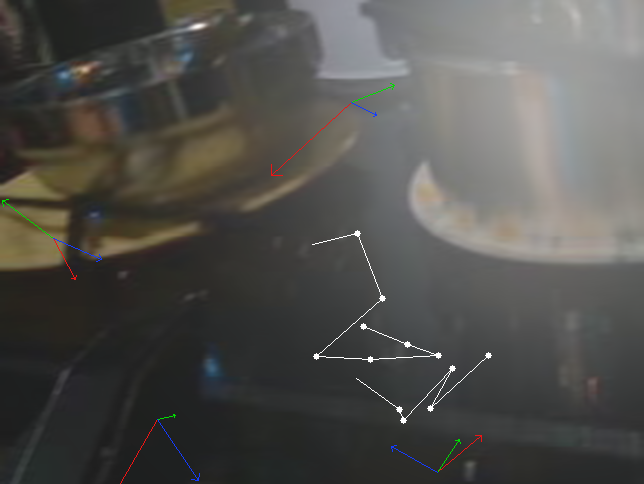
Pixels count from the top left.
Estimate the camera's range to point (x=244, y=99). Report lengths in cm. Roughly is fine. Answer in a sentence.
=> Along the camera's viewing axis, point (x=244, y=99) is 40 centimeters out.
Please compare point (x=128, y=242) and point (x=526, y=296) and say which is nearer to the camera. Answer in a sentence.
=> Of point (x=526, y=296) and point (x=128, y=242), the one nearer the lens is point (x=526, y=296).
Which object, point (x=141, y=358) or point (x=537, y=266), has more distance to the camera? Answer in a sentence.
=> Given point (x=141, y=358) and point (x=537, y=266), the farther one from the lens is point (x=537, y=266).
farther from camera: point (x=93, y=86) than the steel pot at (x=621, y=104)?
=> Yep.
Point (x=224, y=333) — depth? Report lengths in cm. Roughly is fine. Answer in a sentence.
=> Point (x=224, y=333) is at a depth of 33 centimeters.
